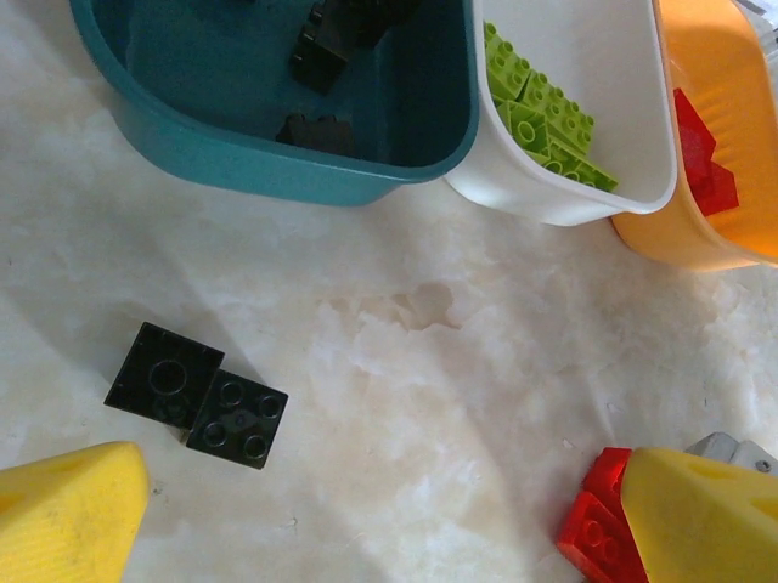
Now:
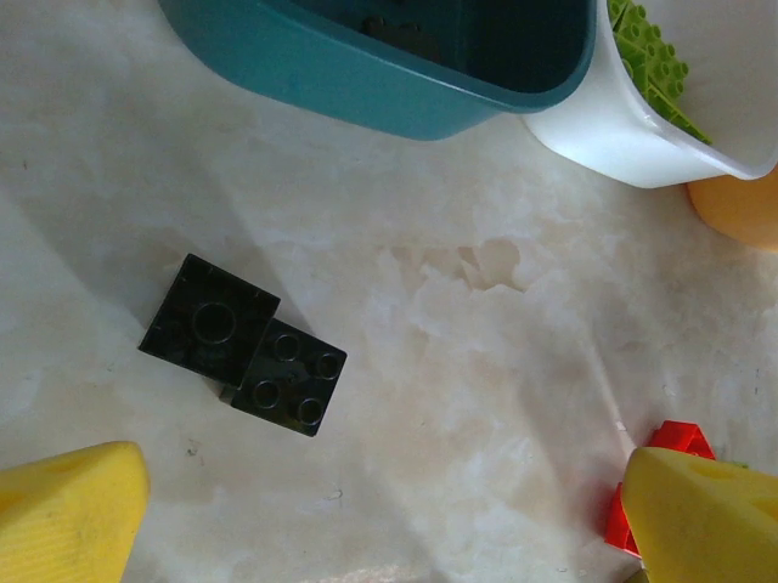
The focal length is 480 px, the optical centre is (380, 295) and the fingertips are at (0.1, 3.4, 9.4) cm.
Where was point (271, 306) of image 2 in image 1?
[217, 360]
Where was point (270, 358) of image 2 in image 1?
[218, 404]
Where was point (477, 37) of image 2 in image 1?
[395, 115]
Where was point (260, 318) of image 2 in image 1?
[208, 371]
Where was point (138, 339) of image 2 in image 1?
[104, 396]
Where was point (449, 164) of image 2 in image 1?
[378, 223]
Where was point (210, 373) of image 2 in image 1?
[169, 420]
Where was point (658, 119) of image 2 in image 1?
[547, 174]
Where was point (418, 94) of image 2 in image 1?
[330, 178]
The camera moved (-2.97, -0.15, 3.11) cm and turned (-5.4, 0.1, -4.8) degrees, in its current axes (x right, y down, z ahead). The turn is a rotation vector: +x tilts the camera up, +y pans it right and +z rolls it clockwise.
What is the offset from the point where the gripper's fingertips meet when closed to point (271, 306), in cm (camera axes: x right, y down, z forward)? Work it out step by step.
In image 1: (217, 360)
Lens distortion: small
With the camera's turn undone = (217, 360) rotated by (5.4, -0.1, 4.8) degrees = (214, 301)
Shift in x = 214 - 271 = -57 px
Pixels from centre = 214 - 380 = -166 px
Depth = (focal length · move right - pixels from centre · move ahead) / shift = (480 · (-2.97) - (-166) · 3.11) / (-57) = (-1425.6 - (-516.26)) / (-57) = -909.34 / (-57) = 16.0 cm
Right of the camera = (x - centre x) · depth / focal length = (271 - 380) · 16.0 / 480 = -3.6 cm
Down from the camera = (y - centre y) · depth / focal length = (306 - 295) · 16.0 / 480 = 0.4 cm
From the fingertips = (right, down, depth) - fingertips = (-3.6, 0.4, 16.0) - (0.1, 3.4, 9.4) = (-3.7, -3.0, 6.6) cm
Between the fingers? no
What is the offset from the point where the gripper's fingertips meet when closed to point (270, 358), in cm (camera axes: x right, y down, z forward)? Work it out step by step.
In image 1: (218, 404)
Lens distortion: small
With the camera's turn undone = (218, 404) rotated by (5.4, -0.1, 4.8) degrees = (213, 344)
Shift in x = 213 - 270 = -57 px
Pixels from centre = 213 - 380 = -167 px
Depth = (focal length · move right - pixels from centre · move ahead) / shift = (480 · (-2.97) - (-167) · 3.11) / (-57) = (-1425.6 - (-519.37)) / (-57) = -906.23 / (-57) = 15.9 cm
Right of the camera = (x - centre x) · depth / focal length = (270 - 380) · 15.9 / 480 = -3.6 cm
Down from the camera = (y - centre y) · depth / focal length = (358 - 295) · 15.9 / 480 = 2.1 cm
From the fingertips = (right, down, depth) - fingertips = (-3.6, 2.1, 15.9) - (0.1, 3.4, 9.4) = (-3.7, -1.3, 6.5) cm
Between the fingers? no
